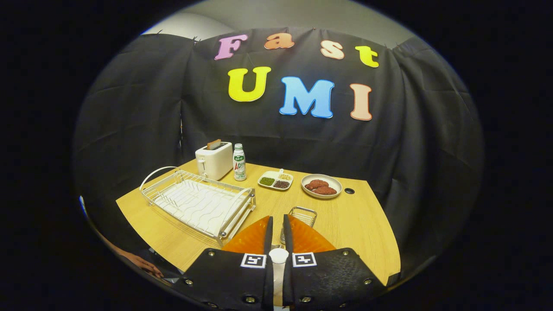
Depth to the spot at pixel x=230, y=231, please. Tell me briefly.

0.354 m, roughly.

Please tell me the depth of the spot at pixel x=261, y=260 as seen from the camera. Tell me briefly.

0.062 m.

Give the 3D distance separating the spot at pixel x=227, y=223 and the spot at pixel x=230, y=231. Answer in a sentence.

I get 0.084 m.

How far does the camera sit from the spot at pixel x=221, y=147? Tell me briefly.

Around 0.655 m.

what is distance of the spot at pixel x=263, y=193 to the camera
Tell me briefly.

0.580 m, roughly.

